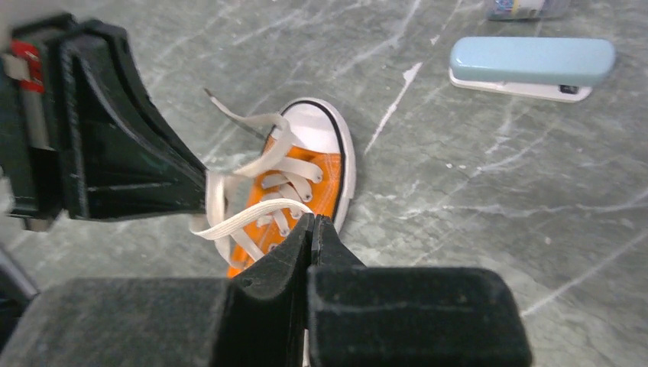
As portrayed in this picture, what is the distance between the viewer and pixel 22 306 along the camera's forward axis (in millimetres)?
385

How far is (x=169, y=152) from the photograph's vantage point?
0.19 m

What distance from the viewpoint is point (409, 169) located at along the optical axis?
29.1 cm

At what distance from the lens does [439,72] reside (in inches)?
11.67

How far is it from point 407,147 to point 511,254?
12.0 centimetres

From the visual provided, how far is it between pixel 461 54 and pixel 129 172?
24.7 centimetres

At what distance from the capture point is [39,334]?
0.03 metres

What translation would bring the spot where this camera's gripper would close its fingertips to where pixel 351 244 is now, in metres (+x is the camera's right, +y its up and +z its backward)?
(0.025, -0.037, -0.147)

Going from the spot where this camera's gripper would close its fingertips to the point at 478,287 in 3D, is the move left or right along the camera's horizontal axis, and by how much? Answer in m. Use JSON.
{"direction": "right", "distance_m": 0.021}

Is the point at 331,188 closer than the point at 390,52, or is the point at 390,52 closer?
the point at 331,188

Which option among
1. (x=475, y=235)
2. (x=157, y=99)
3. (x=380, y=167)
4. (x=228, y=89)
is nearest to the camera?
(x=475, y=235)

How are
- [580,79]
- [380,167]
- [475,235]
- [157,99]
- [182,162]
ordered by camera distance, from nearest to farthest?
[182,162] < [580,79] < [475,235] < [380,167] < [157,99]

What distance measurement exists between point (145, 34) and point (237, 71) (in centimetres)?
14.8

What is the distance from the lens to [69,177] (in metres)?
0.17

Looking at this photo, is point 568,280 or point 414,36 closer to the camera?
point 568,280

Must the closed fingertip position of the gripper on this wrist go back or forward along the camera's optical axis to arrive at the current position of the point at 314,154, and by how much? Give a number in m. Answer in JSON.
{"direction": "forward", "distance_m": 0.122}

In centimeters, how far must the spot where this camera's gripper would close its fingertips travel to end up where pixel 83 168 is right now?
12.5

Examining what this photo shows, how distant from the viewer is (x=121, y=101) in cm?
16.6

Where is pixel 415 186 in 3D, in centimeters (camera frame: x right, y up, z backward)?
(7.4, -0.4, -28.8)

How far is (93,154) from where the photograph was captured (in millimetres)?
173

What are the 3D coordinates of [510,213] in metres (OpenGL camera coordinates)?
(0.144, -0.025, -0.264)

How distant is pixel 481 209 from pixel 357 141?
0.12 m

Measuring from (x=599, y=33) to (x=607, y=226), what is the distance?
155 mm

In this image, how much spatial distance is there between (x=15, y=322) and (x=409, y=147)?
1.550ft

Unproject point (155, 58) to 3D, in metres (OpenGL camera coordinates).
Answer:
(-0.209, 0.147, -0.393)

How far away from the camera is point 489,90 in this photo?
0.908ft
